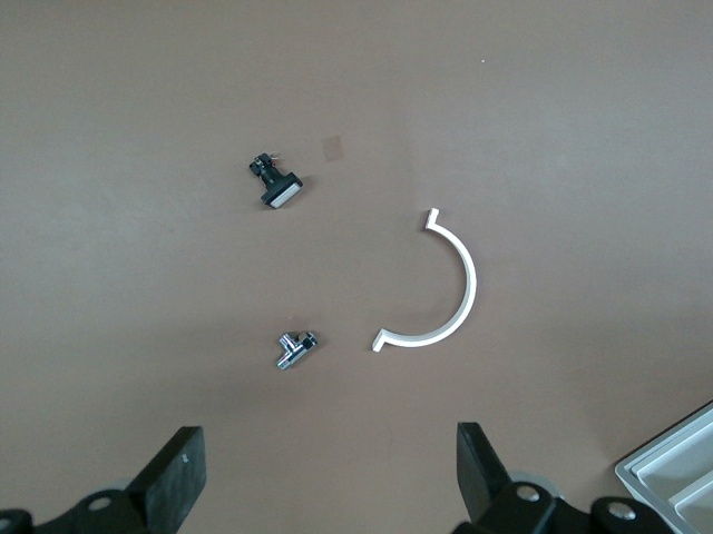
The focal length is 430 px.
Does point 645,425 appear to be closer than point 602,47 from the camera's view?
No

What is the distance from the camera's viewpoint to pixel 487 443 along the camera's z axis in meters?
0.131

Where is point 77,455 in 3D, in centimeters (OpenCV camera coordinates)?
(-39.0, 25.4, 59.1)

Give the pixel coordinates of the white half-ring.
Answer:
(470, 284)

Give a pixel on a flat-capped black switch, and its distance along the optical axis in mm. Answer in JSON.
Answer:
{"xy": [276, 183], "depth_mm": 533}

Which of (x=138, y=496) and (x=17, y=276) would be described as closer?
(x=138, y=496)

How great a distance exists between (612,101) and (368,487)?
59.3 cm

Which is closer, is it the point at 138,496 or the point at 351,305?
the point at 138,496

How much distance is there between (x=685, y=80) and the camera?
0.529m

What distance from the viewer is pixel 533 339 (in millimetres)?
562

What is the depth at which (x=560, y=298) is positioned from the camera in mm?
556

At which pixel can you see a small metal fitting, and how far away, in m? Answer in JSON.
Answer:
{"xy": [293, 348], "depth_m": 0.552}

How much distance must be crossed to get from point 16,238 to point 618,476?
0.853 m

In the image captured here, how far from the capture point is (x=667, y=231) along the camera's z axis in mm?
545

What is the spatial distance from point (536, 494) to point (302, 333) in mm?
481

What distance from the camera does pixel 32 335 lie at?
0.578 m

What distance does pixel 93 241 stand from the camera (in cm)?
56.5

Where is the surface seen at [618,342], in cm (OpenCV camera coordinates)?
(33.8, 9.2, 55.9)

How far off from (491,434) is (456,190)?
1.071 ft

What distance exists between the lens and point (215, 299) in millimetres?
568
